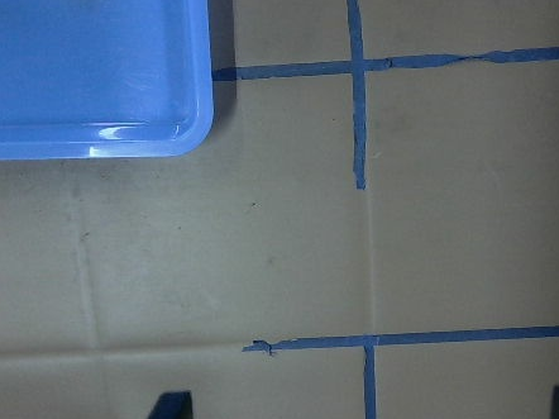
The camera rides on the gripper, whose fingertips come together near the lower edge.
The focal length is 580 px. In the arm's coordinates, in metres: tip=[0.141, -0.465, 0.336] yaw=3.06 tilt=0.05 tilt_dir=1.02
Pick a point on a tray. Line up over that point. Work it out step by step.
Tray: at (65, 44)
Where the gripper would land: (350, 201)
Offset right in the image ≈ -0.230 m
Offset up in the image ≈ 0.134 m
Image right, in the arm's axes = (cos(yaw), sin(yaw)) = (cos(3.06), sin(3.06)) = (-0.997, 0.082)
Image up, in the arm's axes = (-sin(yaw), cos(yaw)) = (-0.082, -0.997)
Move = offset right × image right + offset up × image up = -0.230 × (-0.997, 0.082) + 0.134 × (-0.082, -0.997) = (0.218, -0.152) m
Target = tip + move = (0.141, -0.465) + (0.218, -0.152) = (0.359, -0.617) m
Length of the move = √(0.218² + (-0.152)²) = 0.266 m
Lined up to begin with (within 0.02 m)? 0.266 ≥ 0.02, so no
